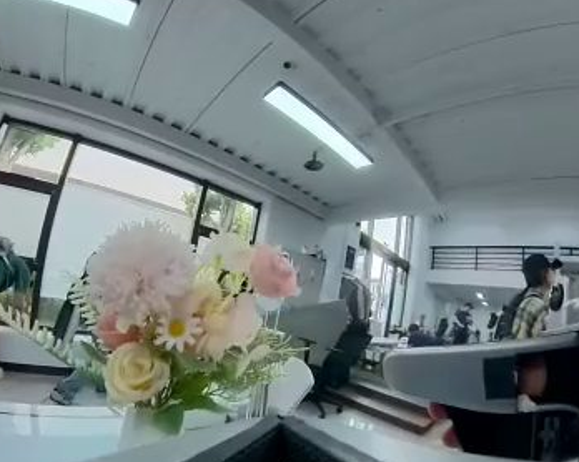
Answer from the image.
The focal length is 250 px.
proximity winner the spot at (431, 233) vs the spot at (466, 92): spot at (466, 92)
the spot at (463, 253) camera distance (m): 4.76
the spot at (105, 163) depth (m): 2.56
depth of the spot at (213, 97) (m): 2.32
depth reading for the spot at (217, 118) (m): 2.62
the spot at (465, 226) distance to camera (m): 4.86
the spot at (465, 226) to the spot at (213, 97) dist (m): 5.19
